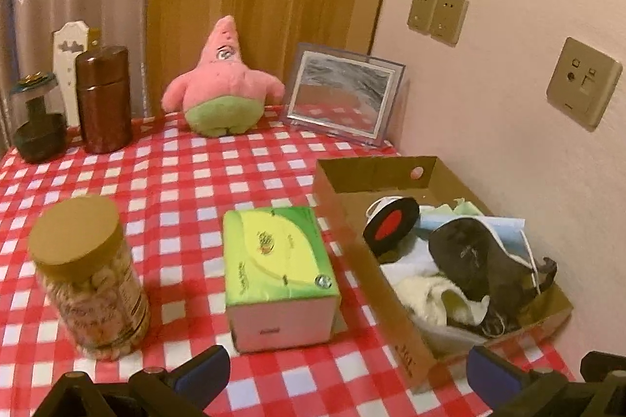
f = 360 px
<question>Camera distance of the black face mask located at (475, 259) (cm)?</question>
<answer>Looks like 37.1 centimetres.</answer>
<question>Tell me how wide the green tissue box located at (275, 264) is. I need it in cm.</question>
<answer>It measures about 9.4 centimetres.</answer>
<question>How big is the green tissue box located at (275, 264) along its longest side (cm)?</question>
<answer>Around 14.3 centimetres, longest side.</answer>
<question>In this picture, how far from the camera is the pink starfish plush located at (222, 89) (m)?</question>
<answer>Somewhere near 0.561 metres.</answer>
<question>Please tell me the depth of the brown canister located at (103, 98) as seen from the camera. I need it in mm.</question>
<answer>483 millimetres, roughly.</answer>
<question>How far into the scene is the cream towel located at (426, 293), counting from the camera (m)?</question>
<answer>Roughly 0.327 metres from the viewpoint.</answer>
